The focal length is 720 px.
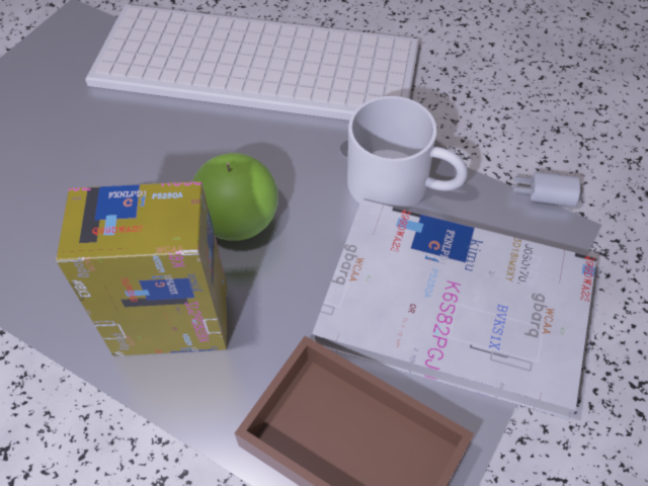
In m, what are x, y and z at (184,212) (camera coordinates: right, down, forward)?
(-0.100, -0.022, 0.520)

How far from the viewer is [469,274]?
25.47 inches

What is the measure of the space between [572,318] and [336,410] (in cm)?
21.8

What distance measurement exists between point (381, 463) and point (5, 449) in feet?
1.00

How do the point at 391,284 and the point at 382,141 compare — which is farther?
the point at 382,141

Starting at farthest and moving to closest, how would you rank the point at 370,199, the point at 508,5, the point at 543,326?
the point at 508,5, the point at 370,199, the point at 543,326

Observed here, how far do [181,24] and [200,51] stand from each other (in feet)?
0.17

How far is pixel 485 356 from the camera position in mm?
603

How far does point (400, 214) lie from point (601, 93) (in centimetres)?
29.7

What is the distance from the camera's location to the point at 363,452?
57.7 cm

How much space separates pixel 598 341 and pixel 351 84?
0.37m

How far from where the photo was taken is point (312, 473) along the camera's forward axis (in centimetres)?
56.9

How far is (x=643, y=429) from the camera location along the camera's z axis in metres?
0.59

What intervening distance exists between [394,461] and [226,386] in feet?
0.50

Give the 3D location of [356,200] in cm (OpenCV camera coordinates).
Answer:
(3.3, -4.2, 72.0)

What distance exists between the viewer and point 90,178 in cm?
74.0

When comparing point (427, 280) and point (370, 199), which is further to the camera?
point (370, 199)

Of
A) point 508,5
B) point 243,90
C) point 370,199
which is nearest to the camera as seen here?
point 370,199

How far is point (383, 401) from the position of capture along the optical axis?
1.953ft

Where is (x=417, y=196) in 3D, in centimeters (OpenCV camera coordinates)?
(9.2, -4.5, 70.8)

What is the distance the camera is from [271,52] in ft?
2.68

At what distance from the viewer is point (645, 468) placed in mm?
572
